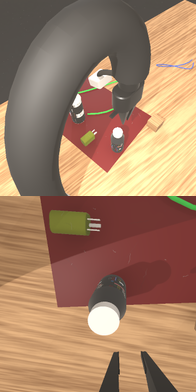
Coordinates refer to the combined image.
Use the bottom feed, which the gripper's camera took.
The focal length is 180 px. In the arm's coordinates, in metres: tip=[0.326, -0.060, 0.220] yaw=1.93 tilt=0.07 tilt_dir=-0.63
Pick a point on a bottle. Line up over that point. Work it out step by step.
Bottle: at (107, 305)
Going straight down, the gripper lands at: (127, 292)
Error right in the image ≈ -0.020 m
Error up in the image ≈ 0.023 m (measured in the arm's xy plane; from this camera angle, the point appears below the landing spot)
Image right, in the arm's axes = (cos(yaw), sin(yaw)) = (cos(1.93), sin(1.93)) = (-0.352, 0.936)
Image up, in the arm's axes = (-sin(yaw), cos(yaw)) = (-0.936, -0.352)
Move = error right * image right + error up * image up = -0.020 * (-0.352, 0.936) + 0.023 * (-0.936, -0.352) = (-0.014, -0.027) m
Target = tip + move = (0.326, -0.060) + (-0.014, -0.027) = (0.312, -0.087) m
Distance to move = sqrt((-0.014)^2 + (-0.027)^2) = 0.030 m
Lined up before moving (within 0.02 m)? 0.030 >= 0.02, so no
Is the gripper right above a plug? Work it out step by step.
Plug: at (71, 222)
Going straight down, the gripper lands at: (127, 292)
Error right in the image ≈ -0.070 m
Error up in the image ≈ 0.102 m
Image right, in the arm's axes = (cos(yaw), sin(yaw)) = (cos(1.93), sin(1.93)) = (-0.352, 0.936)
Image up, in the arm's axes = (-sin(yaw), cos(yaw)) = (-0.936, -0.352)
Move = error right * image right + error up * image up = -0.070 * (-0.352, 0.936) + 0.102 * (-0.936, -0.352) = (-0.071, -0.101) m
Target = tip + move = (0.326, -0.060) + (-0.071, -0.101) = (0.255, -0.161) m
Distance to move = sqrt((-0.071)^2 + (-0.101)^2) = 0.123 m
Lined up (within 0.02 m)? 0.123 >= 0.02, so no
